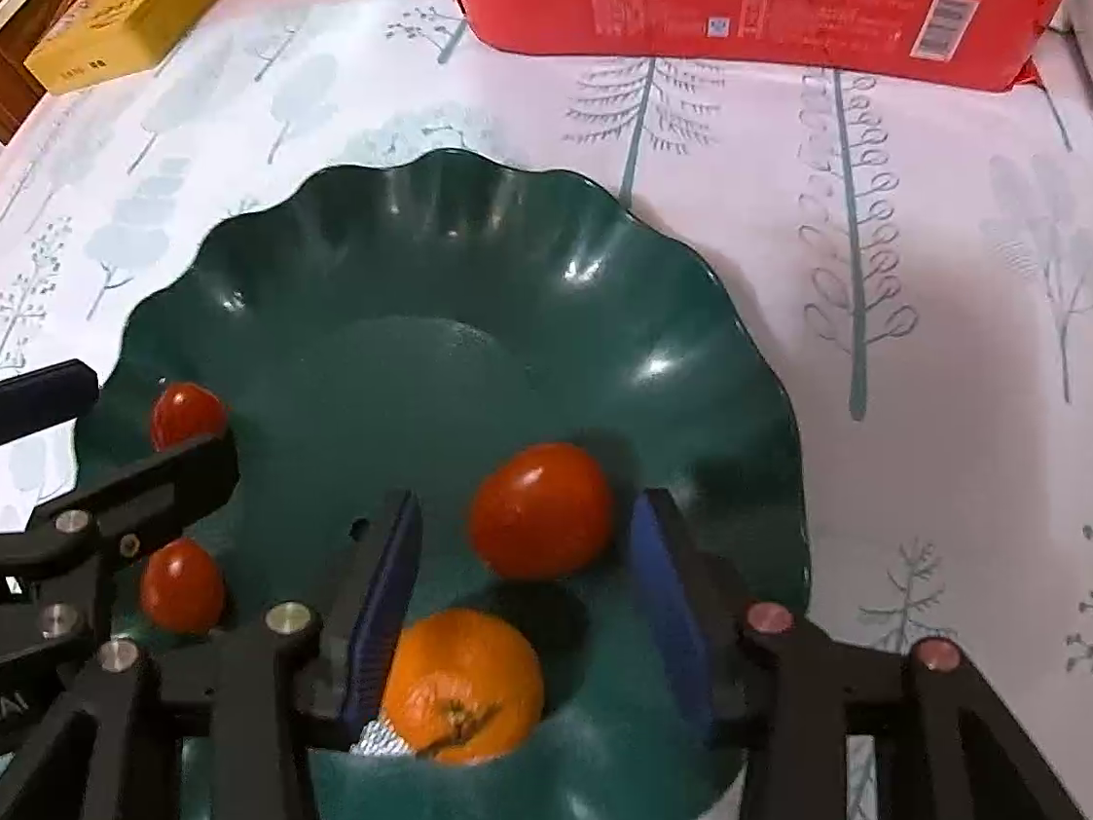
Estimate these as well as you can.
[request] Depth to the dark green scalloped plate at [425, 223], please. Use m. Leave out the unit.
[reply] 0.194
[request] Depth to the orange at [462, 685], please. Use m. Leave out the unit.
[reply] 0.114
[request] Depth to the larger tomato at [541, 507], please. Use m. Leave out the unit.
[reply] 0.136
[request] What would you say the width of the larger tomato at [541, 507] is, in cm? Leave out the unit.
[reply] 3.7
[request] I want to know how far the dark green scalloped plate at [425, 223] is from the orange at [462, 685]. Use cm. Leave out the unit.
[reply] 14.1
